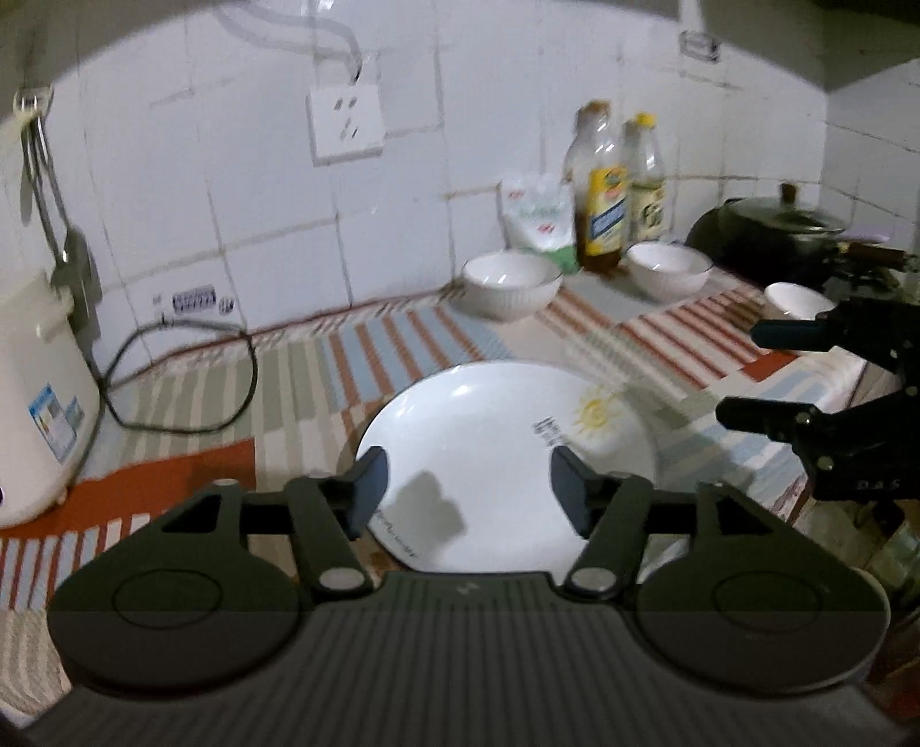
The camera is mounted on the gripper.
[INFO] closer to camera (the small bowl at 503,296 vs the white plate at 467,439): the white plate
[INFO] the striped cloth camera depth: 448 mm
[INFO] width across the small bowl at 503,296: 108 mm
